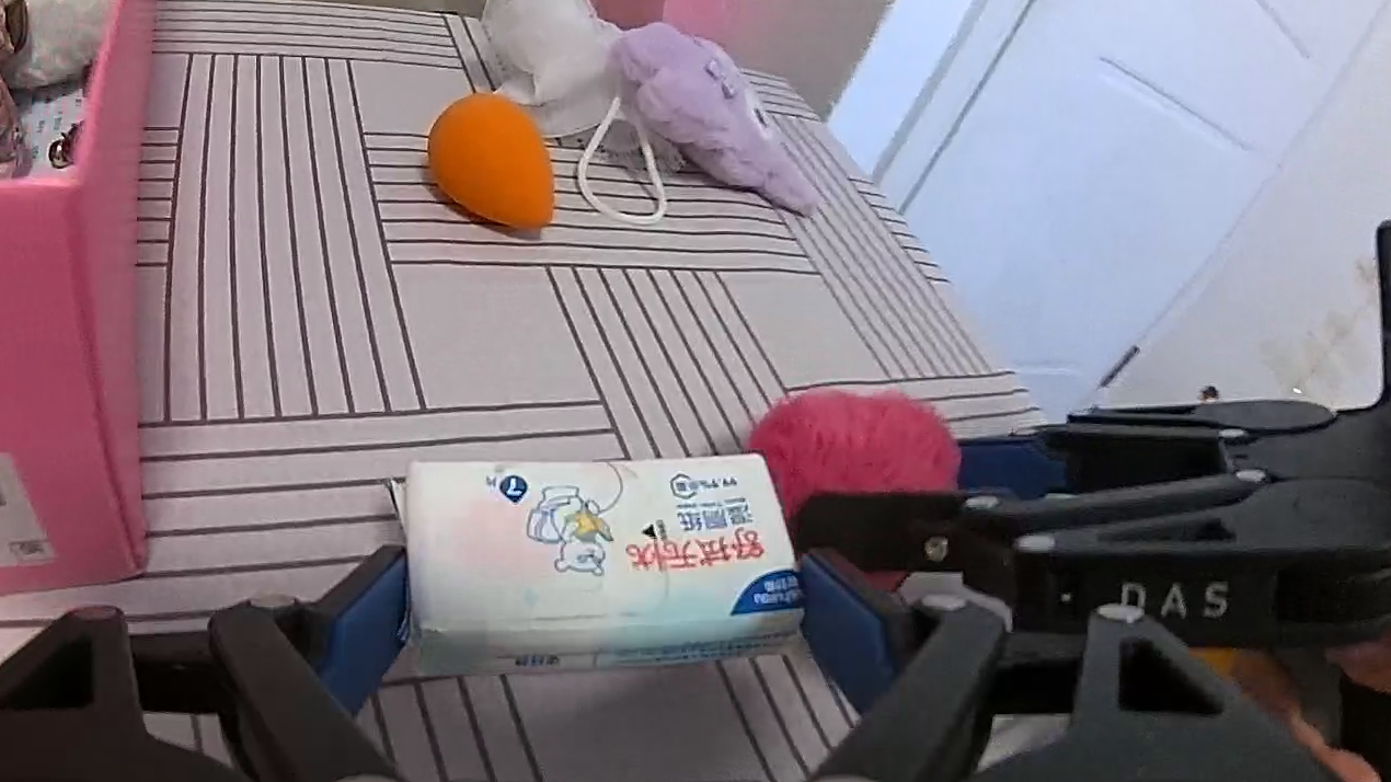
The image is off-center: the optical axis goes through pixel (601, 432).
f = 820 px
[request] In the camera's frame, with x right, y down, z forward, what is the (x, y, z) position of the orange sponge ball in cm?
[reply] -3.9, -7.5, 26.7
[request] Express the location of the white tissue pack relative to the camera as a 3D vector in cm, with the axes being x right, y down, z forward.
[reply] -0.7, 3.5, 14.9
